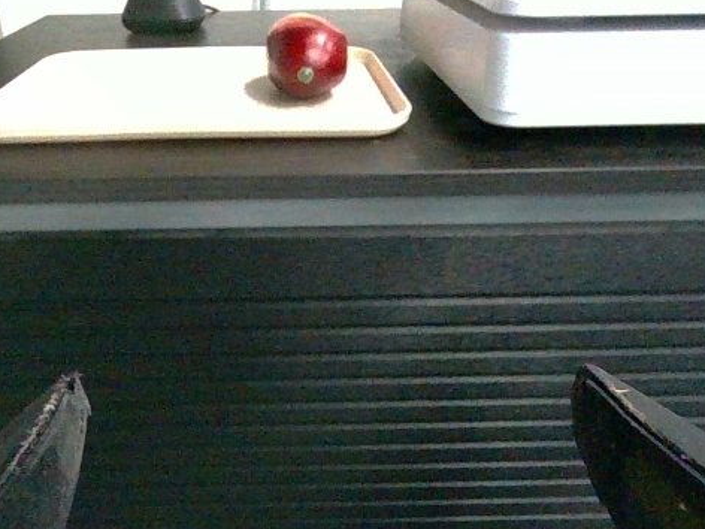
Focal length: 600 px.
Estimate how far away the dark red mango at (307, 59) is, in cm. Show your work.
Actual size ≈ 6.4 cm
Opposite edges: (307, 15), (307, 99)
Size in pixels = 99 - 15 = 84 px
Depth = focal length · actual size / size in pixels = 600 · 6.4 / 84 = 45.7 cm
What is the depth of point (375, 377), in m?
0.409
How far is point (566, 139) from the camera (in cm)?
37.6
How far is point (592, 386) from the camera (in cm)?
9.5
